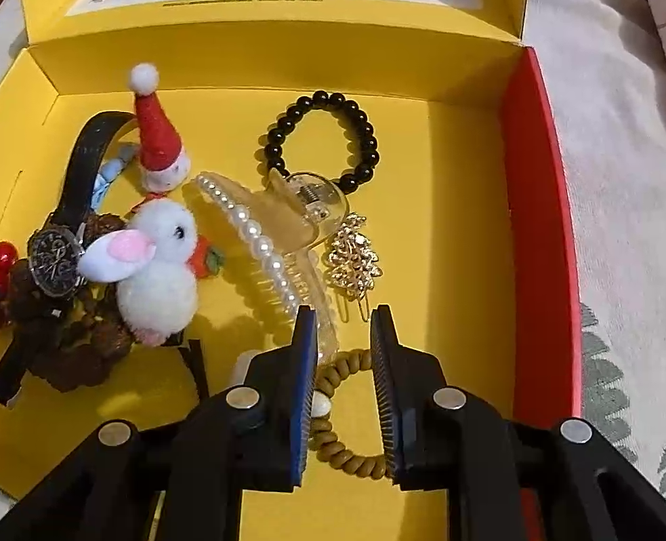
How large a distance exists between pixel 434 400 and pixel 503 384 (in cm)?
11.3

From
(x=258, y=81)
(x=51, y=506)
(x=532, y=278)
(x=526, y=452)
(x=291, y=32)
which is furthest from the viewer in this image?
(x=258, y=81)

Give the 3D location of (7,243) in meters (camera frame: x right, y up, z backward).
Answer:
(-0.196, 0.009, -0.197)

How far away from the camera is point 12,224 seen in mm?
215

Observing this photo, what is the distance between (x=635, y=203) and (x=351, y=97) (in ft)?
0.61

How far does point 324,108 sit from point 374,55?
42 mm

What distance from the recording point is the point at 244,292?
7.55 inches

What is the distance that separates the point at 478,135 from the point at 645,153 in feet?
0.41

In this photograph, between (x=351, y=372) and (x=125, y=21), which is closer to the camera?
(x=351, y=372)

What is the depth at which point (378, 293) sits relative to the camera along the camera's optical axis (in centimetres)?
19.0

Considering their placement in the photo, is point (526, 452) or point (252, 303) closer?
point (526, 452)

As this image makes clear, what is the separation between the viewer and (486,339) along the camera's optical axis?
0.18 metres

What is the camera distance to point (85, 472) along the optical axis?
60mm

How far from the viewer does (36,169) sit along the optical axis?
0.23 meters

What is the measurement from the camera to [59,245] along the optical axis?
181 millimetres

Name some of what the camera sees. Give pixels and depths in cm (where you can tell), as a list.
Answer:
- black bead bracelet (325, 138)
- white plush bunny clip (159, 267): 15.8 cm
- Santa hat clip (159, 131): 18.1 cm
- gold leaf clip (356, 264): 19.0 cm
- tan coil hair tie (343, 455)

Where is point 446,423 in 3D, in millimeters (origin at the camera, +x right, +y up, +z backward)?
(22, -30, -76)

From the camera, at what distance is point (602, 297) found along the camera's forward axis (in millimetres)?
194
